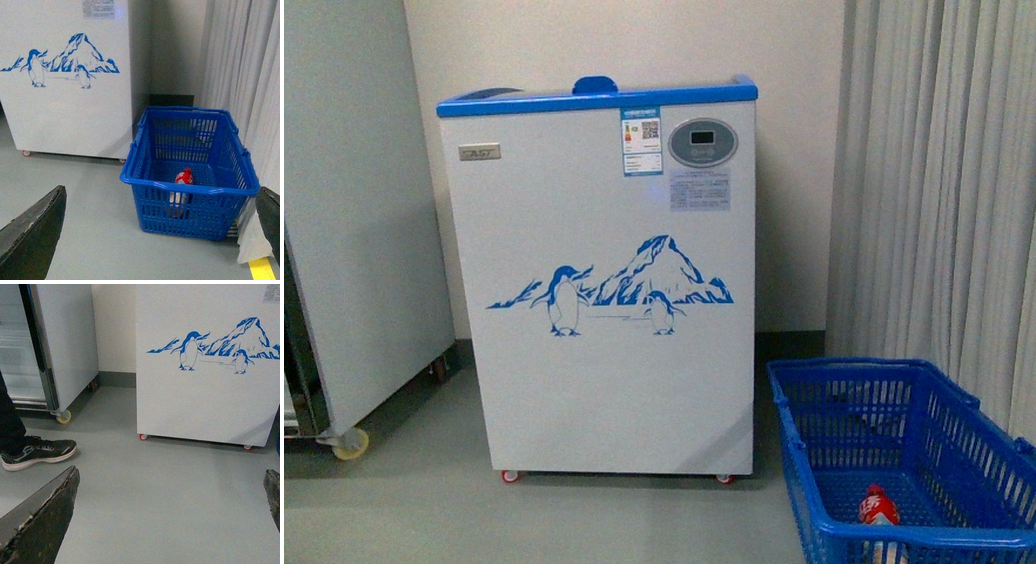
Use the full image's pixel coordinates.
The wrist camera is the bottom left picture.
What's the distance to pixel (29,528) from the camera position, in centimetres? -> 6.7 centimetres
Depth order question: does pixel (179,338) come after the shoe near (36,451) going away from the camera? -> no
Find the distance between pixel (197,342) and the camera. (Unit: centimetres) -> 74.9 centimetres
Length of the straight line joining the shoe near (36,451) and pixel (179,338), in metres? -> 0.681 metres
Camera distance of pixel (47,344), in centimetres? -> 90.4 centimetres
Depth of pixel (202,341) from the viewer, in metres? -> 0.745 metres
